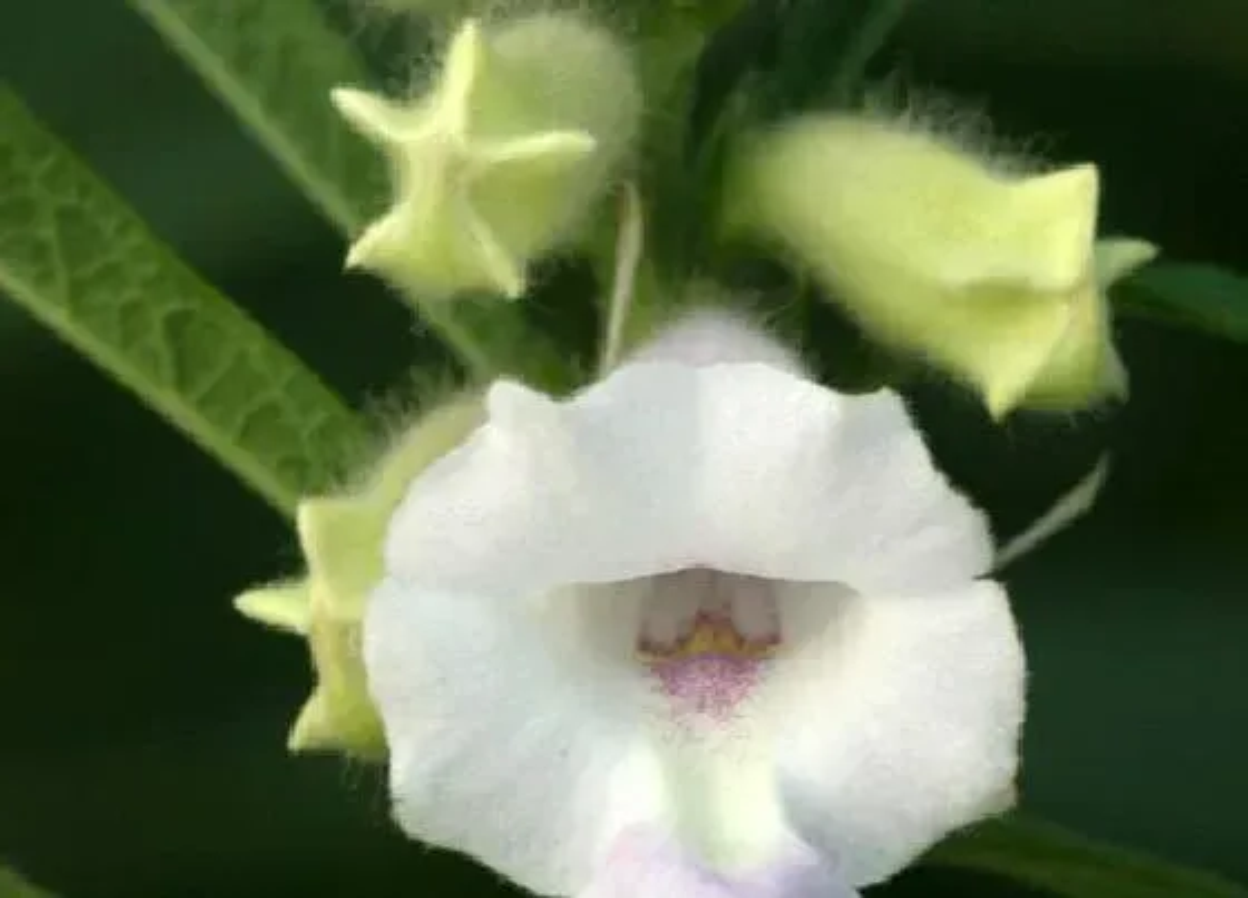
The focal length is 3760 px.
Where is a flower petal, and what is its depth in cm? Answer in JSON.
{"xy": [689, 486], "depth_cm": 13.8}
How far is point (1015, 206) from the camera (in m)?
0.140
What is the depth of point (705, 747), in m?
0.142
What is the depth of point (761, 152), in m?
0.152
